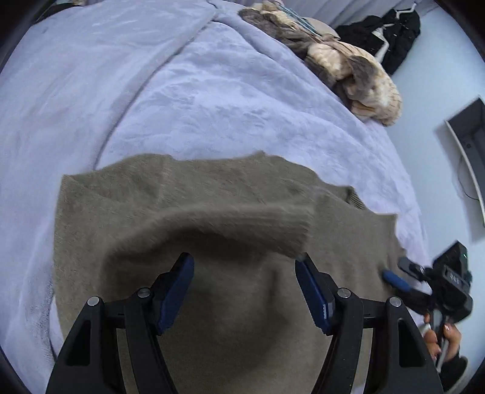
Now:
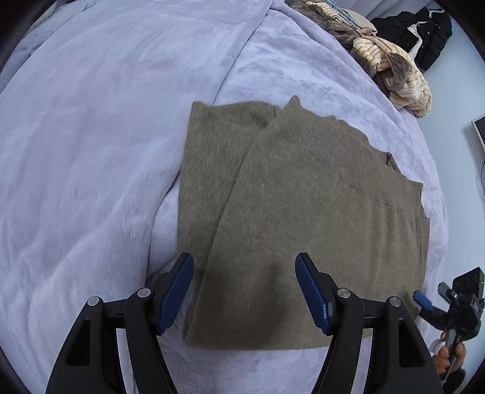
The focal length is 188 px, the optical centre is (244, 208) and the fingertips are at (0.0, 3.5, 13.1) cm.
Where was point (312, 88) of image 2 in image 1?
[233, 115]
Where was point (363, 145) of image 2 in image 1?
[310, 186]
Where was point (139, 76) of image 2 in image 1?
[33, 138]
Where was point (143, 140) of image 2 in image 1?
[30, 225]
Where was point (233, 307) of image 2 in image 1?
out of view
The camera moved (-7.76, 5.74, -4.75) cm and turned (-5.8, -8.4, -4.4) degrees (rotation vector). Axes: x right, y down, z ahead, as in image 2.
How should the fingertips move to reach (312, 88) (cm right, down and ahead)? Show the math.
Match in image 1: (233, 115)
Lens distortion: too large to triangulate
Estimated depth ≈ 22.5 cm
Right of the camera ≈ 10.1 cm
Down from the camera ≈ -17.9 cm
From the fingertips = (right, down, depth) − fingertips = (10.1, -17.9, 22.5) − (0.0, 3.5, 13.1) = (10.1, -21.4, 9.4) cm
Between the fingers? no
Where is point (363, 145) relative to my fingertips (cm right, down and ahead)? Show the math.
Match in image 1: (310, 186)
Lens distortion: too large to triangulate
Estimated depth ≈ 22.0 cm
Right of the camera ≈ 17.3 cm
Down from the camera ≈ -9.1 cm
From the fingertips = (right, down, depth) − fingertips = (17.3, -9.1, 22.0) − (0.0, 3.5, 13.1) = (17.3, -12.6, 8.9) cm
Between the fingers? no
